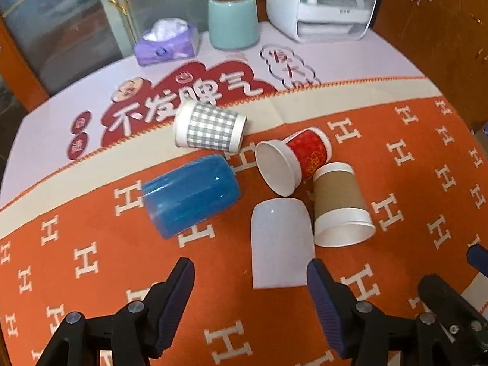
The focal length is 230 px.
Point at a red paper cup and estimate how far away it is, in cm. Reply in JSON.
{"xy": [289, 161], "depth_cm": 24.4}
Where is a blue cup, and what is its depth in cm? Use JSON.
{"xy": [192, 193], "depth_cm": 24.4}
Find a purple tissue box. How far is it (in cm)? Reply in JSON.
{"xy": [181, 46], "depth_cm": 39.7}
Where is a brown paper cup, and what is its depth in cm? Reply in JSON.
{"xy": [343, 218], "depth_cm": 21.9}
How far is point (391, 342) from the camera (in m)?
0.062
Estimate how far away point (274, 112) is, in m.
0.358
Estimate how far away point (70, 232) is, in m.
0.277
